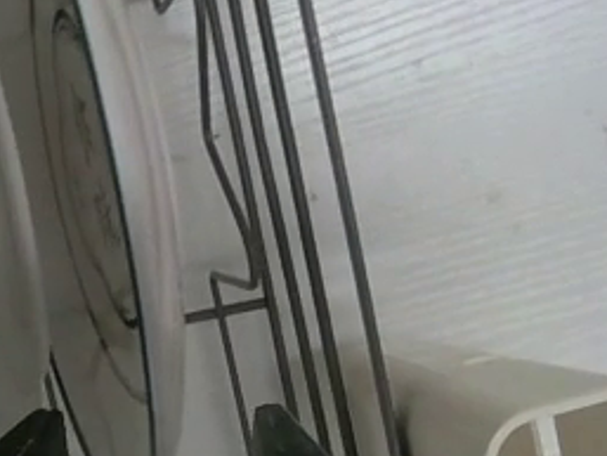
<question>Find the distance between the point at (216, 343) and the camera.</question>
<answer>31.9 centimetres</answer>
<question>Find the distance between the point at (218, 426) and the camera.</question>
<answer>32.1 centimetres</answer>
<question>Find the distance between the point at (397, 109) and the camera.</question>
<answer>32.0 centimetres</answer>
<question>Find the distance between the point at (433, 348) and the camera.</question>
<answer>32.5 centimetres</answer>
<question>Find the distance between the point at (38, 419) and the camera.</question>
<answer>13.1 centimetres</answer>
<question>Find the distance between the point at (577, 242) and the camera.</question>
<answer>32.7 centimetres</answer>
